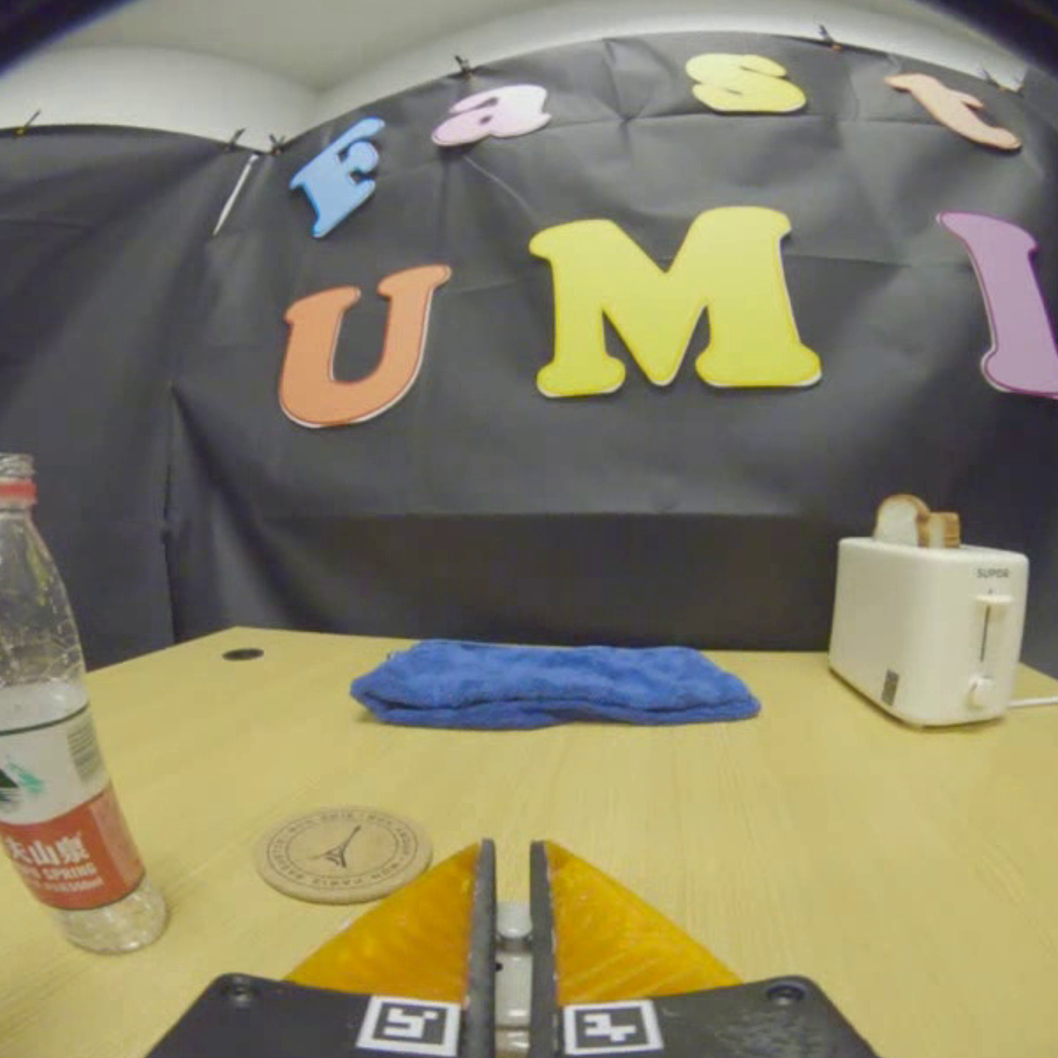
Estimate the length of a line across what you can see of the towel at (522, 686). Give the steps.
Actual span ~ 34.8 cm
Opposite edges: (354, 681), (749, 693)
Span in the image = sqrt((749 - 354)**2 + (693 - 681)**2) = 395 px
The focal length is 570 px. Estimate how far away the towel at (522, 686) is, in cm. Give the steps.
Distance = focal length * actual span / span in the image = 570 * 34.8 / 395 = 50.2 cm
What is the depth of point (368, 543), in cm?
76.5
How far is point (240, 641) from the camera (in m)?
0.759
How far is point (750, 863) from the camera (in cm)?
24.5
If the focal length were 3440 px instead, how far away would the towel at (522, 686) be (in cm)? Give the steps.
Distance = focal length * actual span / span in the image = 3440 * 34.8 / 395 = 303.1 cm
